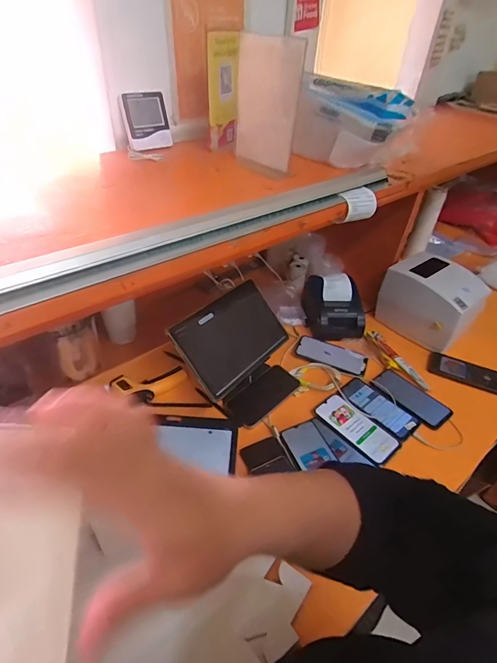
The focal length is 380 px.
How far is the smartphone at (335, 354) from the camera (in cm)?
91.2
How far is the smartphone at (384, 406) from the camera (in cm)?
80.3
